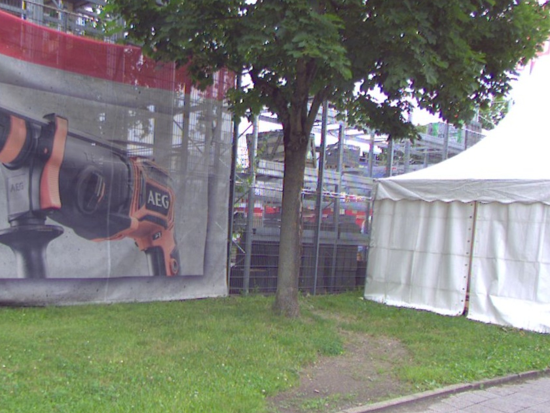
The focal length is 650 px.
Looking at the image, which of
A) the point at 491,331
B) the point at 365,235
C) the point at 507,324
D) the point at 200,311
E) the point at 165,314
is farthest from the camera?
the point at 365,235

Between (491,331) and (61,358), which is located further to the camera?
(491,331)

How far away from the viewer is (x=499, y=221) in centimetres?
1170

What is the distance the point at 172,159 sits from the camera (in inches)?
413

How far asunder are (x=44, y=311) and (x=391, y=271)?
275 inches

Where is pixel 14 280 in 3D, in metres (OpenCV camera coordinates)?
(-3.49, 0.93, 8.26)

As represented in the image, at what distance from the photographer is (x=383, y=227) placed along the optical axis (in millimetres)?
12991

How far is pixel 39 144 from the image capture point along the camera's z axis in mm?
8643

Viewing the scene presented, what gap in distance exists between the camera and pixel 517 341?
30.2 feet

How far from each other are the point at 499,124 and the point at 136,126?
7011 millimetres

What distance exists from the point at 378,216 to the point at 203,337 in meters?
6.73

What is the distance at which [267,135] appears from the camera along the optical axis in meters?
12.4

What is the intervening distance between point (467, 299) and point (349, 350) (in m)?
5.10

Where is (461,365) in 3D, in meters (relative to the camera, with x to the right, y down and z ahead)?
(1.85, 1.56, 7.02)

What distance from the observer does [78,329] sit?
7006 mm

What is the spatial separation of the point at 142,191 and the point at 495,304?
6.06m

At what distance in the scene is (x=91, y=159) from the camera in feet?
30.5

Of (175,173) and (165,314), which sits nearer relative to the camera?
(165,314)

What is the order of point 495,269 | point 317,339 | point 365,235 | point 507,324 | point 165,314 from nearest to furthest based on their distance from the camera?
1. point 317,339
2. point 165,314
3. point 507,324
4. point 495,269
5. point 365,235

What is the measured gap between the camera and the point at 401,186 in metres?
12.9

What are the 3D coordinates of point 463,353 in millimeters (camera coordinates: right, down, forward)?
(2107, 1628, 7926)

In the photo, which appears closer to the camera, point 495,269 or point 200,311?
point 200,311

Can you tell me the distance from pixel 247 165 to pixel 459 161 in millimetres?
3838
